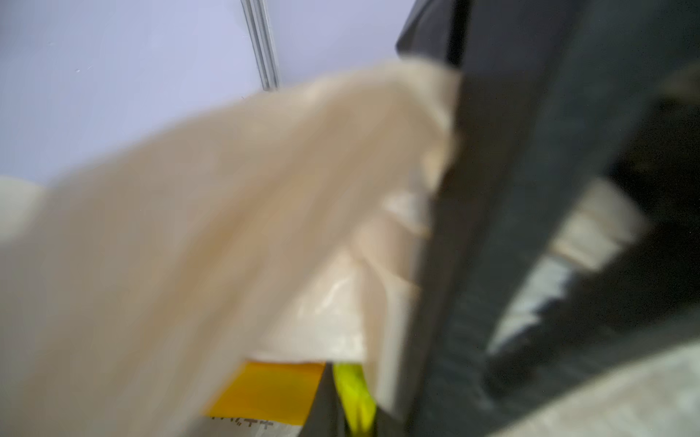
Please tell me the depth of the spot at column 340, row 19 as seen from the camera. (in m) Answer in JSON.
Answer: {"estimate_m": 0.484}
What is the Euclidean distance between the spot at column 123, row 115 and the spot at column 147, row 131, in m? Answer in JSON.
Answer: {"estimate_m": 0.036}
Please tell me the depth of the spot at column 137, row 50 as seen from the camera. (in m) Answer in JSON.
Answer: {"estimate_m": 0.370}
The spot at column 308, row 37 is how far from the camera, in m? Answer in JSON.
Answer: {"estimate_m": 0.527}
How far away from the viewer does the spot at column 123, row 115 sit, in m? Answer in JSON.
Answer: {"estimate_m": 0.372}
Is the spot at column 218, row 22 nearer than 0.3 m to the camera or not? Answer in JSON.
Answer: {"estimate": false}
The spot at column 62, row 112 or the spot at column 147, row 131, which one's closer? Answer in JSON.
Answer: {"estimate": "spot at column 62, row 112"}
